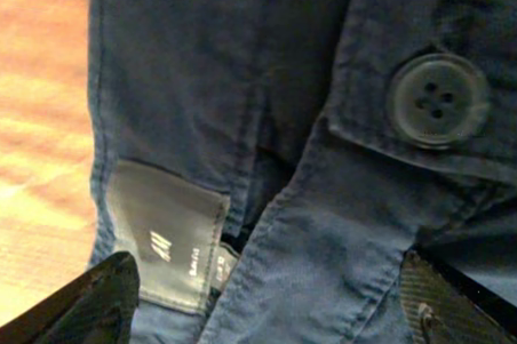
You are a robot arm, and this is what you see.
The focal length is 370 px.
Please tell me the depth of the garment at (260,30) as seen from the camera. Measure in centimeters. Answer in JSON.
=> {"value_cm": 7.9}
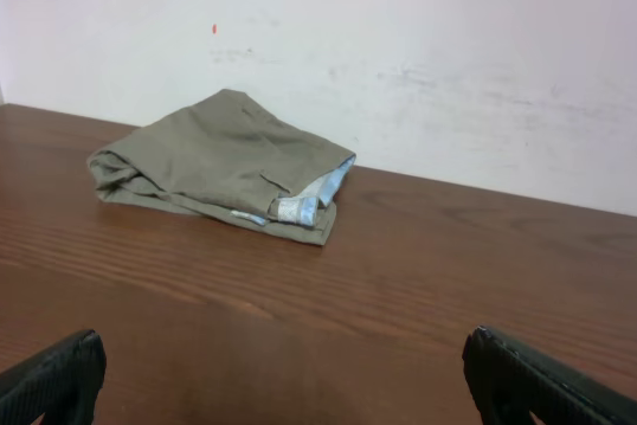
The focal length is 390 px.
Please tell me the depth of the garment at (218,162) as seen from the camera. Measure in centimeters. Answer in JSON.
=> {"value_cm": 48.4}
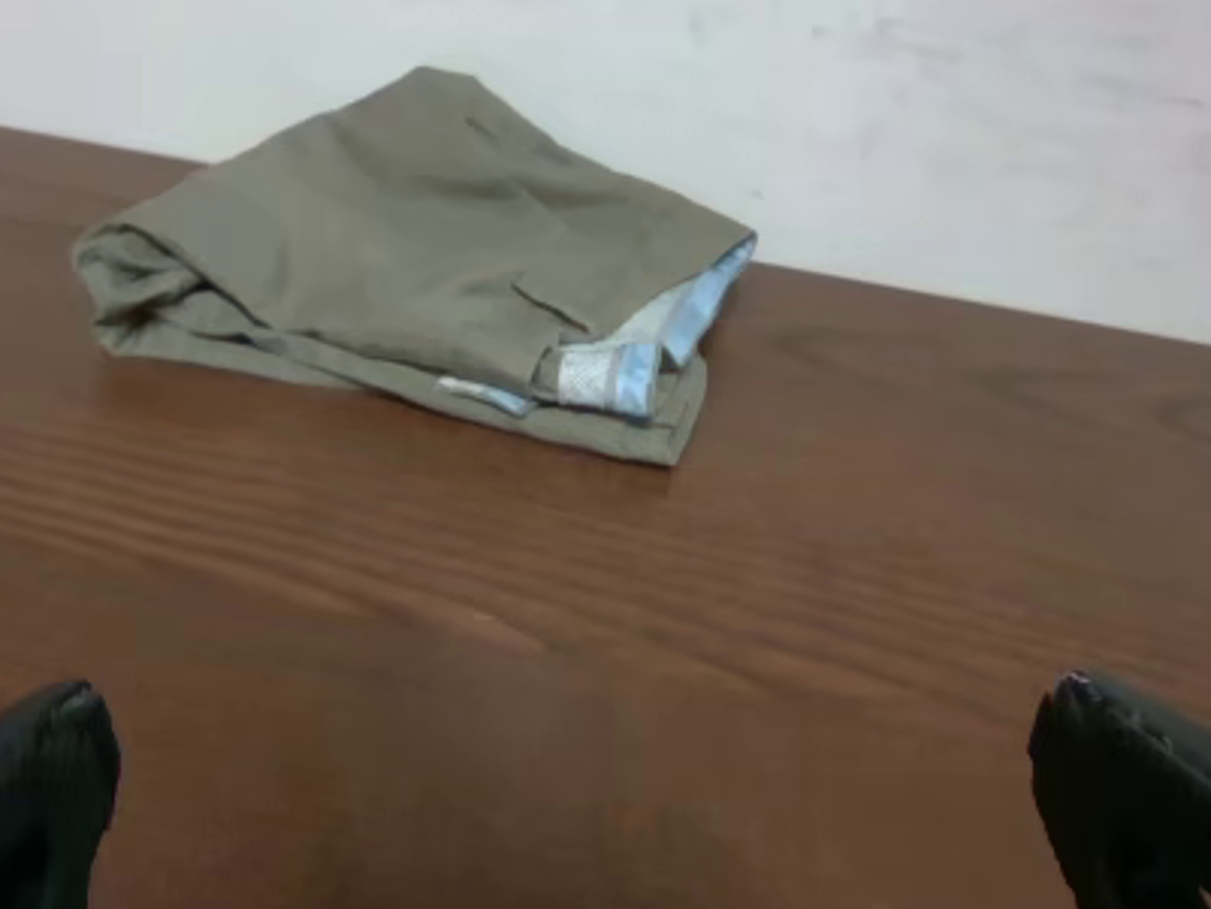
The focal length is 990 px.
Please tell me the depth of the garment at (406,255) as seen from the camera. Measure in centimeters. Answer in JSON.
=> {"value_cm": 48.4}
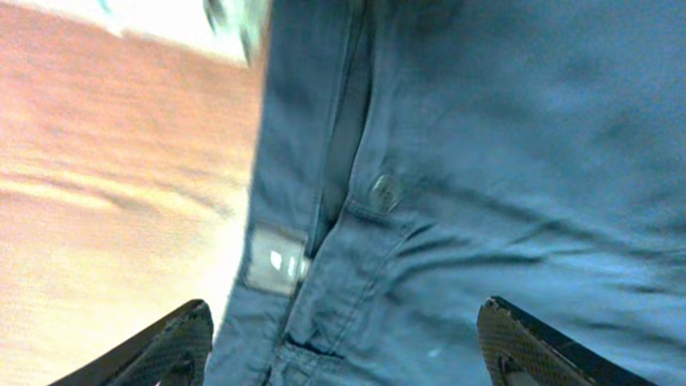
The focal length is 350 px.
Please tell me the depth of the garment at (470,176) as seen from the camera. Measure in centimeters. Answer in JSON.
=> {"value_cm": 20.1}
